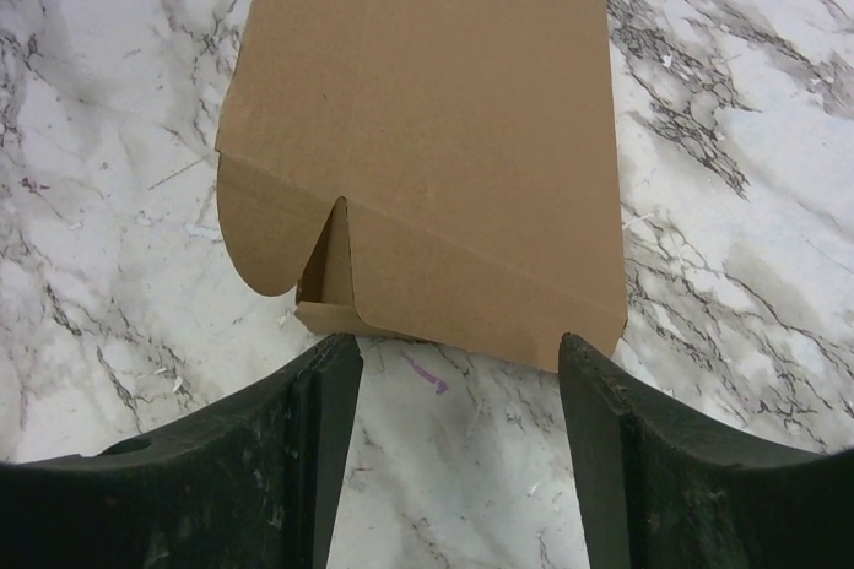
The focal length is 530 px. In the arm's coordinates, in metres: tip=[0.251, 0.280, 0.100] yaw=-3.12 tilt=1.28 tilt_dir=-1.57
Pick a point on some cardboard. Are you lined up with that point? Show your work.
Cardboard: pixel (416, 142)
Spot straight below the gripper: (455, 354)
Error right in the image ≈ -0.013 m
Error up in the image ≈ 0.050 m
Image right, in the arm's axes = (cos(yaw), sin(yaw)) = (cos(-3.12), sin(-3.12)) = (-1.000, -0.022)
Image up, in the arm's axes = (-sin(yaw), cos(yaw)) = (0.022, -1.000)
Move = error right × image right + error up × image up = -0.013 × (-1.000, -0.022) + 0.050 × (0.022, -1.000) = (0.014, -0.050) m
New position = tip + move = (0.251, 0.280) + (0.014, -0.050) = (0.265, 0.230) m
Length of the move = √(0.014² + (-0.050)²) = 0.052 m
Lined up (within 0.02 m)? 0.052 ≥ 0.02, so no
